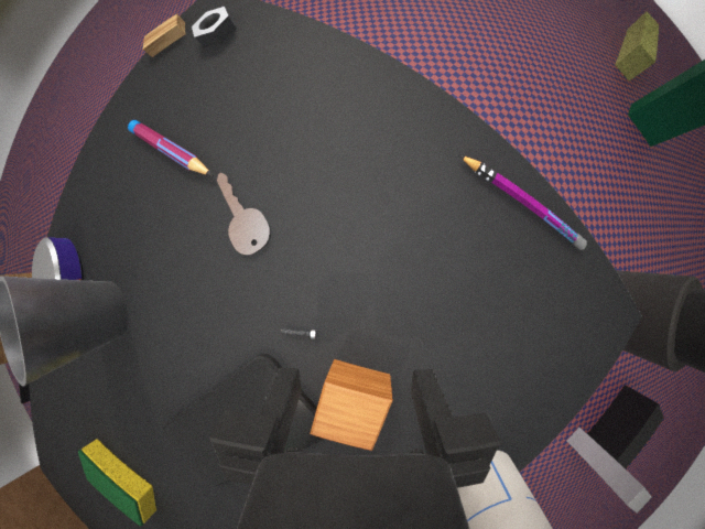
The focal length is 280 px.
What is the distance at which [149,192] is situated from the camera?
0.167 m

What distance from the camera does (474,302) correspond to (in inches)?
5.90

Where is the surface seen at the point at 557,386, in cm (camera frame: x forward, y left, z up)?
(14.5, -14.5, -8.6)

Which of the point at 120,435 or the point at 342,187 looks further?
the point at 120,435

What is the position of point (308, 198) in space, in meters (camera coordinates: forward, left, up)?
(0.157, 0.025, 0.038)

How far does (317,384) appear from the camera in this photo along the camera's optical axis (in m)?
0.160

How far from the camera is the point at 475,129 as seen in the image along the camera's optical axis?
14.6cm

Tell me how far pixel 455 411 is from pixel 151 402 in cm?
24.1

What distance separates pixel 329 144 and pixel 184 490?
0.338m

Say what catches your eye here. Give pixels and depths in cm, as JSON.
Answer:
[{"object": "cup", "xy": [64, 322], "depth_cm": 10.5}, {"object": "cube", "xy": [353, 405], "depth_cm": 12.3}, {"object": "can", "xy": [56, 260], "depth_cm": 14.6}, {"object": "nut", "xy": [217, 30], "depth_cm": 14.5}, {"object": "bolt", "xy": [311, 334], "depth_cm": 15.3}, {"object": "pencil", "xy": [527, 201], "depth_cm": 13.8}]

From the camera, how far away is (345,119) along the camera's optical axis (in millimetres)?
153

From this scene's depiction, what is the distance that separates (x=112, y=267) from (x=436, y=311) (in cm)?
25.2

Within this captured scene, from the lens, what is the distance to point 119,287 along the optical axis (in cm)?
17.3

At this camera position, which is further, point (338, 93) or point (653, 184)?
point (653, 184)

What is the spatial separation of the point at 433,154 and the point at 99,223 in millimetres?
276

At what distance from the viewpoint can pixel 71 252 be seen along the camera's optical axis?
0.166m

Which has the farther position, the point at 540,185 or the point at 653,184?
the point at 653,184

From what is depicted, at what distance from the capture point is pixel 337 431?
12.4cm
